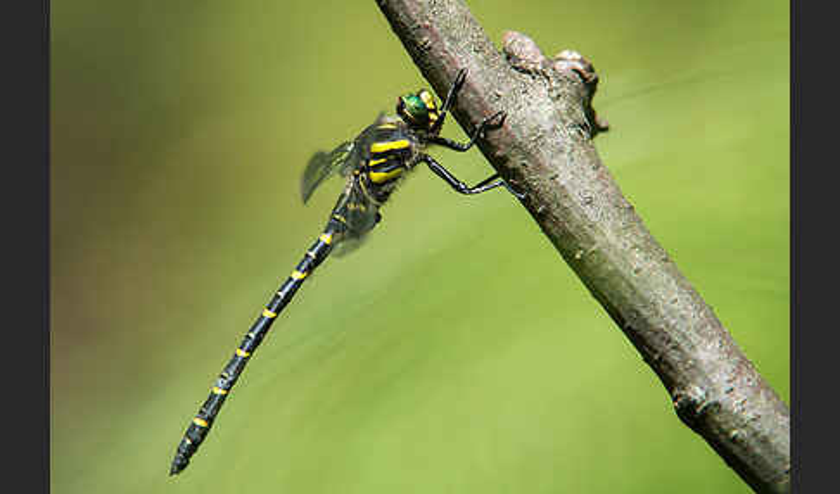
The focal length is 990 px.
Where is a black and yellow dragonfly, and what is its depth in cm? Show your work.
Location: (350, 216)
Opposite edges: (170, 472), (464, 71)
Size in the image = √((464 − 170)² + (472 − 71)²) = 497 px
Physical size ≈ 8.0 cm
Distance from the camera = focal length × physical size ÷ size in the image = 990 × 8.0 ÷ 497 = 15.9 cm
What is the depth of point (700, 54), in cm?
16.6
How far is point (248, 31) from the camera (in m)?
0.223
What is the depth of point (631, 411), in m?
0.132
